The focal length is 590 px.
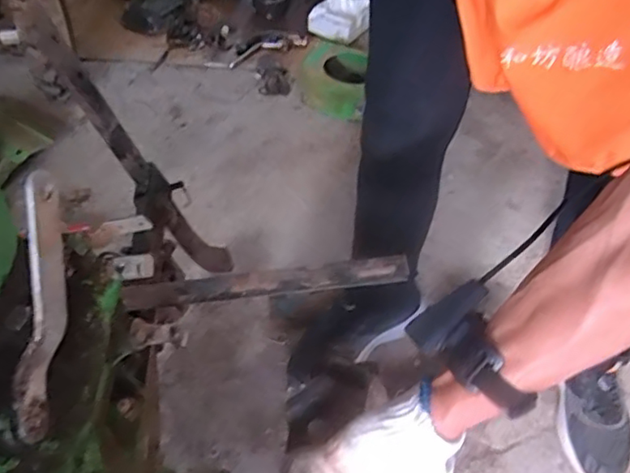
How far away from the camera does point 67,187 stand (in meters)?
1.379

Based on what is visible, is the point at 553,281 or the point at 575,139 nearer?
the point at 553,281

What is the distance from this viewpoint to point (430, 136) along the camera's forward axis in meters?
0.714

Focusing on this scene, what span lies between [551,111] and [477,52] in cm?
10.6

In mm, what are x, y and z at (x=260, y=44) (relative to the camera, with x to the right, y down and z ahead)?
(-161, -571, 1766)

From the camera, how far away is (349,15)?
70.76 inches

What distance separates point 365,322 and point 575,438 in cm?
36.4

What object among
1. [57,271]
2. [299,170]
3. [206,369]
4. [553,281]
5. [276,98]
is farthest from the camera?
[276,98]

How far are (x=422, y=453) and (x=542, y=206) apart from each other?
0.948 metres

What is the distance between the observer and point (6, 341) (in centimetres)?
37.0

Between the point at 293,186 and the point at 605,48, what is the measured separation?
0.841m

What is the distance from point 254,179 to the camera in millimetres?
1368

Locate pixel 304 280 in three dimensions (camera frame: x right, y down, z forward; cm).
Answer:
(-0.9, 3.9, 51.9)

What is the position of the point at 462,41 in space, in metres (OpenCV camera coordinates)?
(0.162, -0.213, 0.651)

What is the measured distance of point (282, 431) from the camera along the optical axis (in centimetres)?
93.9

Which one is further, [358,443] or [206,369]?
[206,369]

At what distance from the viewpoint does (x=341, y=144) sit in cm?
142.7

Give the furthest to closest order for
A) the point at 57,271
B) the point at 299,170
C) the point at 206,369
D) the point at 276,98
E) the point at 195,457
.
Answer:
the point at 276,98, the point at 299,170, the point at 206,369, the point at 195,457, the point at 57,271

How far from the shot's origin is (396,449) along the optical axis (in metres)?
0.443

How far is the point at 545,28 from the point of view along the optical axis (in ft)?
1.850

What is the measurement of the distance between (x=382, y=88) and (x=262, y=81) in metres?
1.029

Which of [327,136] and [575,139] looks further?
[327,136]

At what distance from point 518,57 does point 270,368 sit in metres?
0.650
